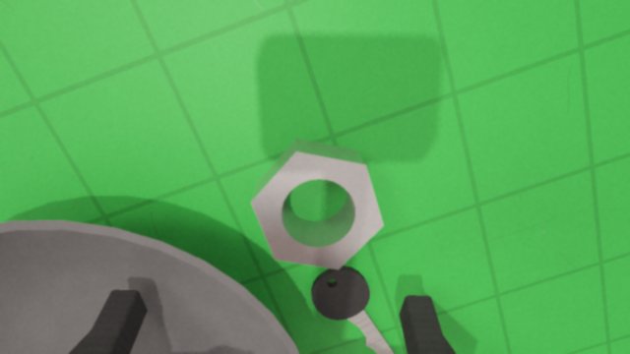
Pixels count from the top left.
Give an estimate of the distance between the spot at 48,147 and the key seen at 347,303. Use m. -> Around 0.127 m.
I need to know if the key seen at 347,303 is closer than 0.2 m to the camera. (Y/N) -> Y.
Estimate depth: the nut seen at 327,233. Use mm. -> About 125 mm from the camera.
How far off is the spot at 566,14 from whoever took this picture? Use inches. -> Approximately 4.6 in.
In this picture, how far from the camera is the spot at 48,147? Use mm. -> 123 mm or so.
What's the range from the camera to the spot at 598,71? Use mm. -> Estimated at 123 mm.
